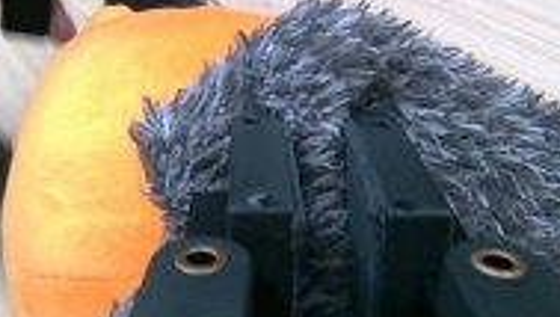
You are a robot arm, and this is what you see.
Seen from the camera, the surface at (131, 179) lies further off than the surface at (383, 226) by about 41 mm.
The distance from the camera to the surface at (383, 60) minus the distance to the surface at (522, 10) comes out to -250 mm.
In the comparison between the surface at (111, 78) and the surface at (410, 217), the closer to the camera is the surface at (410, 217).
